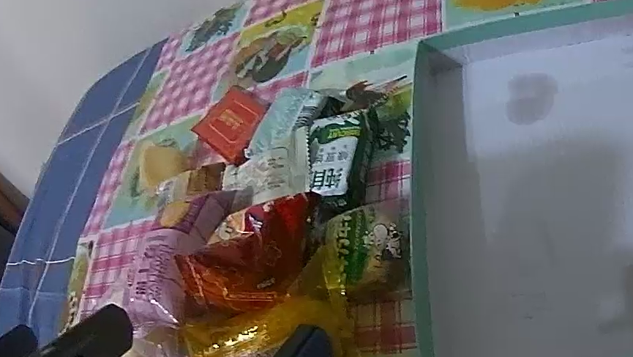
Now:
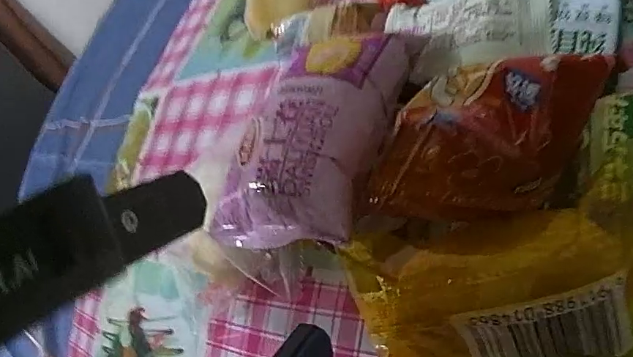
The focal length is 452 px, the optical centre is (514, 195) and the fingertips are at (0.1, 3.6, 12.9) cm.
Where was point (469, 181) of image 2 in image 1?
[234, 285]
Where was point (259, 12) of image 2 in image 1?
[148, 175]
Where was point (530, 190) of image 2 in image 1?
[266, 286]
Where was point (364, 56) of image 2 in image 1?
[191, 212]
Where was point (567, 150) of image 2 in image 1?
[296, 258]
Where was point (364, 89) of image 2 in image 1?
[191, 234]
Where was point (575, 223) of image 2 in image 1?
[293, 308]
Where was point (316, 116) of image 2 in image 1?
[162, 254]
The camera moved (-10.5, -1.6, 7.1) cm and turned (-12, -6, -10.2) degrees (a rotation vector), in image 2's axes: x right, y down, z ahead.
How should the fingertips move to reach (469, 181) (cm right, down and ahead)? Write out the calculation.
Same point in image 1: (234, 285)
Lens distortion: too large to triangulate
Depth by eye: about 13.2 cm
Right of the camera = (x - centre x) * depth / focal length = (469 - 514) * 13.2 / 452 = -1.3 cm
Down from the camera = (y - centre y) * depth / focal length = (181 - 195) * 13.2 / 452 = -0.4 cm
Offset = (right, down, depth) - fingertips = (-1.3, -0.4, 13.2) - (0.1, 3.6, 12.9) = (-1.4, -4.0, 0.3) cm
Between the fingers? no
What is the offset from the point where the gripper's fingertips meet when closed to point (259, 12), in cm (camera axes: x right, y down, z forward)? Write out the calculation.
Same point in image 1: (148, 175)
Lens distortion: too large to triangulate
Depth by eye: about 23.2 cm
Right of the camera: about -15.9 cm
Down from the camera: about -11.4 cm
Offset = (right, down, depth) - fingertips = (-15.9, -11.4, 23.2) - (0.1, 3.6, 12.9) = (-16.0, -15.0, 10.3) cm
Between the fingers? no
